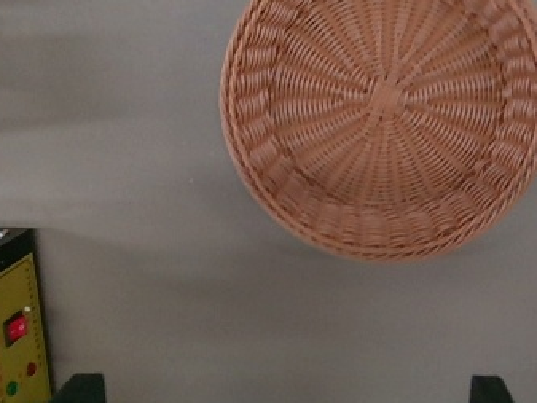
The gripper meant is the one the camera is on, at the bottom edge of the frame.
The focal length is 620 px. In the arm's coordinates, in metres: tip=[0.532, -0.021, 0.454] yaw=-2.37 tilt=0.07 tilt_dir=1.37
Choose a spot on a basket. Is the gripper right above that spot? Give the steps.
Basket: pixel (391, 93)
Going straight down, the gripper lands at: (351, 145)
Gap right in the image ≈ 0.037 m
Gap up in the image ≈ 0.050 m
Image right, in the arm's axes = (cos(yaw), sin(yaw)) = (cos(-2.37), sin(-2.37)) = (-0.717, -0.697)
Image up, in the arm's axes = (-sin(yaw), cos(yaw)) = (0.697, -0.717)
Move = gap right * image right + gap up * image up = 0.037 * (-0.717, -0.697) + 0.050 * (0.697, -0.717) = (0.008, -0.062) m
New position = tip + move = (0.532, -0.021) + (0.008, -0.062) = (0.540, -0.083) m
Distance to move = sqrt(0.008^2 + (-0.062)^2) = 0.063 m
Lined up (within 0.02 m)? 0.063 >= 0.02, so no
